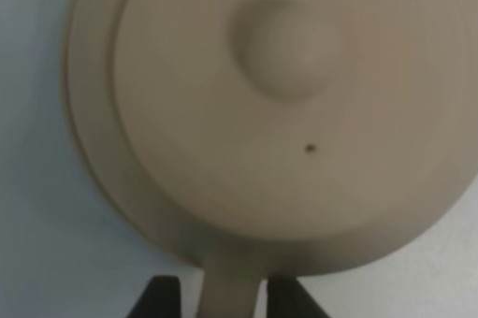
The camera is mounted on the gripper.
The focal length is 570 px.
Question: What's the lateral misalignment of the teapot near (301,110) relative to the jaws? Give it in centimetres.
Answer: 1.9 cm to the right

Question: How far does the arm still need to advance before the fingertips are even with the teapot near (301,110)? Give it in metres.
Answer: 0.031 m

